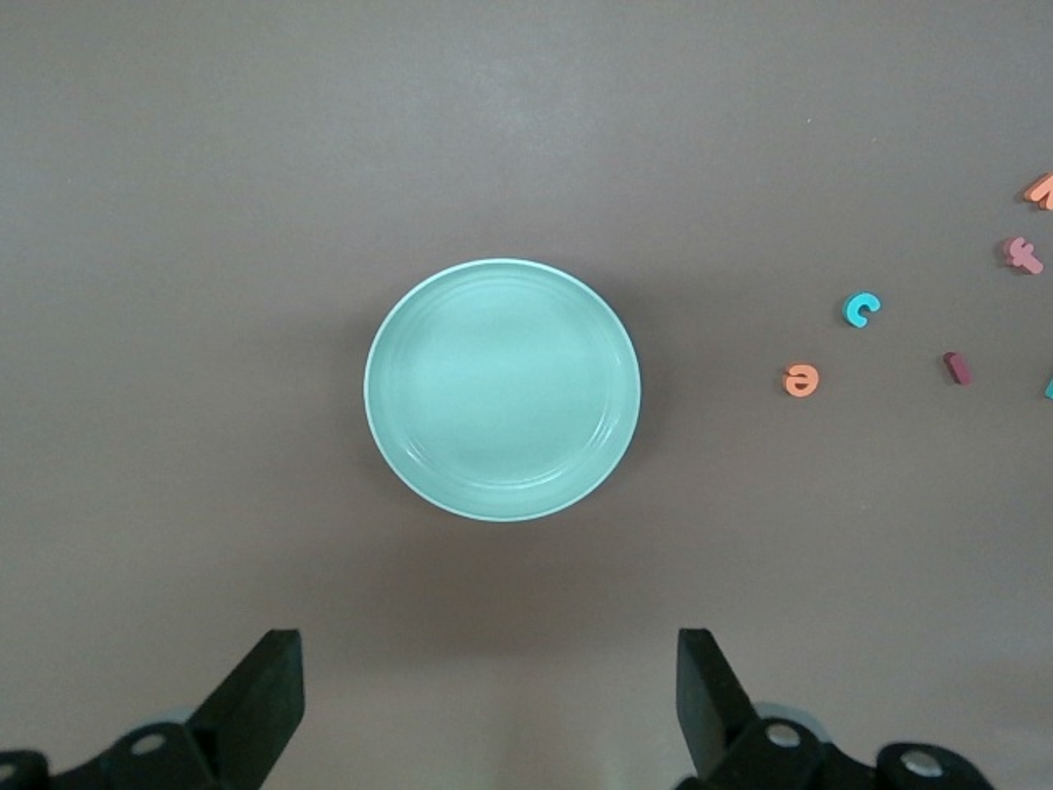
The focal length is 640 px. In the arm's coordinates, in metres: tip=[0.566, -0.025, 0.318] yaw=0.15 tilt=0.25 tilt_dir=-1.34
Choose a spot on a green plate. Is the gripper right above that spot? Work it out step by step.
Green plate: at (502, 371)
Spot straight below the gripper: (506, 340)
Gap right in the picture ≈ -0.003 m
Gap up in the picture ≈ -0.023 m
Picture right, in the arm's axes = (cos(yaw), sin(yaw)) = (cos(0.15), sin(0.15)) = (0.989, 0.149)
Picture up, in the arm's axes = (-sin(yaw), cos(yaw)) = (-0.149, 0.989)
Move = gap right · picture right + gap up · picture up = -0.003 · (0.989, 0.149) + (-0.023) · (-0.149, 0.989) = (0.000, -0.023) m
New position = tip + move = (0.566, -0.025) + (0.000, -0.023) = (0.566, -0.048) m
Distance to move = √(0.000² + (-0.023)²) = 0.023 m
Lined up (within 0.02 m)? 0.023 ≥ 0.02, so no
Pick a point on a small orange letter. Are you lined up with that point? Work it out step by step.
Small orange letter: at (802, 377)
Spot straight below the gripper: (506, 340)
Gap right in the picture ≈ 0.222 m
Gap up in the picture ≈ -0.035 m
Picture right, in the arm's axes = (cos(yaw), sin(yaw)) = (cos(0.15), sin(0.15)) = (0.989, 0.149)
Picture up, in the arm's axes = (-sin(yaw), cos(yaw)) = (-0.149, 0.989)
Move = gap right · picture right + gap up · picture up = 0.222 · (0.989, 0.149) + (-0.035) · (-0.149, 0.989) = (0.225, -0.002) m
New position = tip + move = (0.566, -0.025) + (0.225, -0.002) = (0.791, -0.027) m
Distance to move = √(0.225² + (-0.002)²) = 0.225 m
Lined up (within 0.02 m)? 0.225 ≥ 0.02, so no
